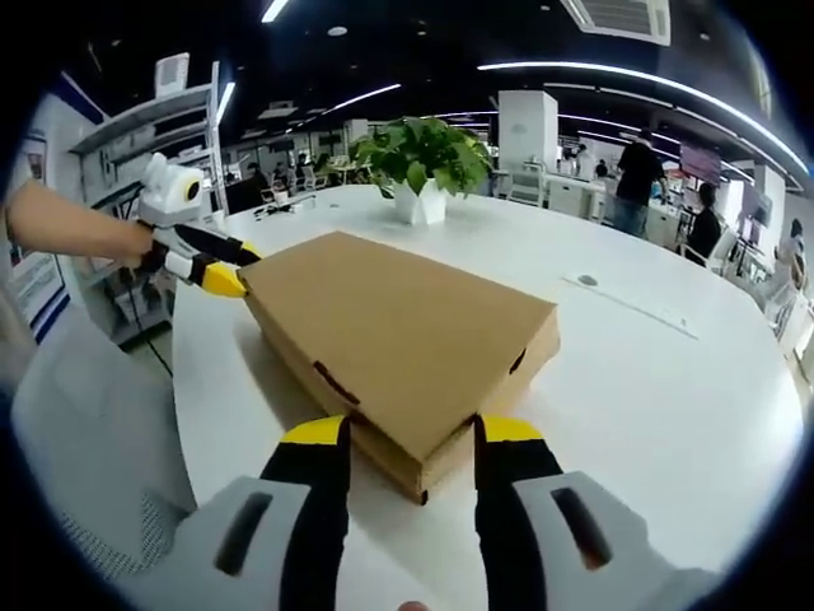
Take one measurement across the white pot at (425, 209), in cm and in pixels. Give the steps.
True size ≈ 13.9 cm
Edges: (395, 206), (446, 199)
Size in pixels = √((446 − 395)² + (206 − 199)²) = 51 px
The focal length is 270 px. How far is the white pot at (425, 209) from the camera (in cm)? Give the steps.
Depth = focal length × true size / size in pixels = 270 × 13.9 / 51 = 73.6 cm
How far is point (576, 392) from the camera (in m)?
0.210
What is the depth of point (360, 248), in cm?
27.1
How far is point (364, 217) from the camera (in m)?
0.822
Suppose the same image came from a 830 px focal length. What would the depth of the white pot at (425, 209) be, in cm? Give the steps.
Depth = focal length × true size / size in pixels = 830 × 13.9 / 51 = 226.2 cm
